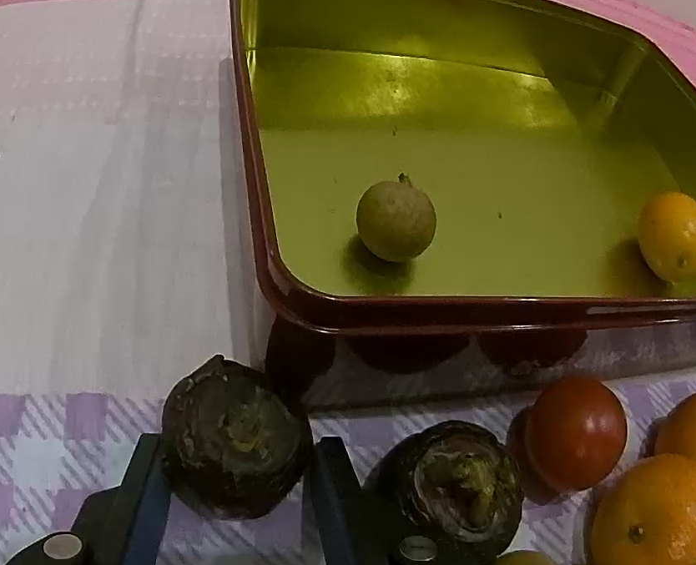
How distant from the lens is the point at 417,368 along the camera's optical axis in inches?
4.79

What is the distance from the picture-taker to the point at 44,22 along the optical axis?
0.225 metres

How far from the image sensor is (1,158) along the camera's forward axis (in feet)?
0.534

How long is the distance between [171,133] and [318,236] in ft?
0.241

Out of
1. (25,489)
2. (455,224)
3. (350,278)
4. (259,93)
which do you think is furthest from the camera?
(259,93)

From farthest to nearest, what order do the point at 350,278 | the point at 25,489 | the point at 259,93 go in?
the point at 259,93 → the point at 350,278 → the point at 25,489

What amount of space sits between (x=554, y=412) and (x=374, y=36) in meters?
0.191

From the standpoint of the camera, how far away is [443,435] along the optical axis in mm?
117

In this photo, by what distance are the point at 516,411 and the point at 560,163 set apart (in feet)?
0.426

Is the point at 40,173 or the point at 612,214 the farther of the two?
the point at 612,214

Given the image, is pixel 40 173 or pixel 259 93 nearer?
pixel 40 173

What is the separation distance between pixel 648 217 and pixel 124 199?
0.201m

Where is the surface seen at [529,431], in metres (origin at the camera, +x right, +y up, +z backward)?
(0.052, -0.039, -0.132)

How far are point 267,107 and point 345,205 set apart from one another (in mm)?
60

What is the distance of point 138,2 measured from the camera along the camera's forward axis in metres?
0.245

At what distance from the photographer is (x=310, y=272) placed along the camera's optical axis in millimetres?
160

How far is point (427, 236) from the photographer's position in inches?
6.15

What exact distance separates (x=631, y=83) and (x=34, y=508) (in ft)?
1.145

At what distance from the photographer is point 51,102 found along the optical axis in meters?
0.186

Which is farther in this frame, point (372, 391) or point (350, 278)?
point (350, 278)

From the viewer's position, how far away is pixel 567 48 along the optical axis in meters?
0.251

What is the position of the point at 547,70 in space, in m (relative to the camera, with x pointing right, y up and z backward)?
(0.120, 0.121, -0.264)

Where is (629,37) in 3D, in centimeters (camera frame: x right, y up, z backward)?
(17.2, 14.1, -24.3)
